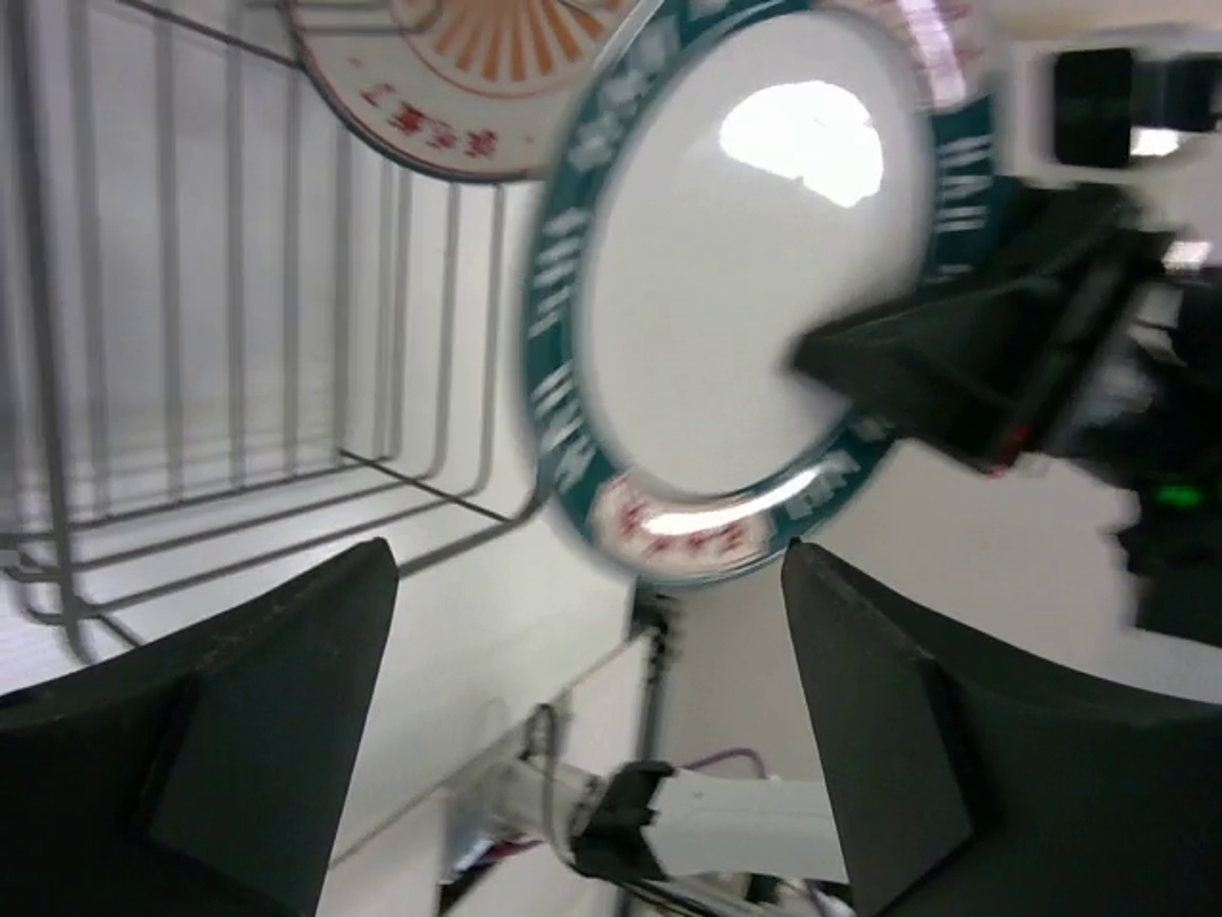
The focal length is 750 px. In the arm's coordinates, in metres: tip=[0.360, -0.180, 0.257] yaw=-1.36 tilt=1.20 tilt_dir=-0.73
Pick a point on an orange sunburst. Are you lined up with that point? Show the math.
Orange sunburst: at (457, 69)
Spot straight below the gripper: left of the image
Gap right in the image ~ 0.177 m
Gap up in the image ~ 0.133 m
Image right, in the arm's axes = (cos(yaw), sin(yaw)) = (cos(-1.36), sin(-1.36)) = (0.209, -0.978)
Image up, in the arm's axes = (-sin(yaw), cos(yaw)) = (0.978, 0.209)
Move = gap right * image right + gap up * image up = 0.177 * (0.209, -0.978) + 0.133 * (0.978, 0.209) = (0.167, -0.145) m
New position = tip + move = (0.360, -0.180) + (0.167, -0.145) = (0.527, -0.325) m
Distance to move = sqrt(0.167**2 + (-0.145)**2) = 0.221 m
Lined up (within 0.02 m)? 0.221 >= 0.02, so no
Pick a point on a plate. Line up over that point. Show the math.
Plate: at (747, 287)
Spot straight below the gripper: left of the image
Gap right in the image ~ 0.093 m
Gap up in the image ~ 0.047 m
Image right, in the arm's axes = (cos(yaw), sin(yaw)) = (cos(-1.36), sin(-1.36)) = (0.209, -0.978)
Image up, in the arm's axes = (-sin(yaw), cos(yaw)) = (0.978, 0.209)
Move = gap right * image right + gap up * image up = 0.093 * (0.209, -0.978) + 0.047 * (0.978, 0.209) = (0.065, -0.081) m
New position = tip + move = (0.360, -0.180) + (0.065, -0.081) = (0.425, -0.261) m
Distance to move = sqrt(0.065**2 + (-0.081)**2) = 0.104 m
Already lined up (within 0.02 m)? 0.104 >= 0.02, so no
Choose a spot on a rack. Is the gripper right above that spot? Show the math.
Rack: at (231, 383)
Spot straight below the gripper: left of the image
Gap right in the image ~ 0.112 m
Gap up in the image ~ -0.002 m
Image right, in the arm's axes = (cos(yaw), sin(yaw)) = (cos(-1.36), sin(-1.36)) = (0.209, -0.978)
Image up, in the arm's axes = (-sin(yaw), cos(yaw)) = (0.978, 0.209)
Move = gap right * image right + gap up * image up = 0.112 * (0.209, -0.978) + (-0.002) * (0.978, 0.209) = (0.021, -0.110) m
New position = tip + move = (0.360, -0.180) + (0.021, -0.110) = (0.381, -0.290) m
Distance to move = sqrt(0.021**2 + (-0.110)**2) = 0.112 m
Lined up (within 0.02 m)? 0.112 >= 0.02, so no
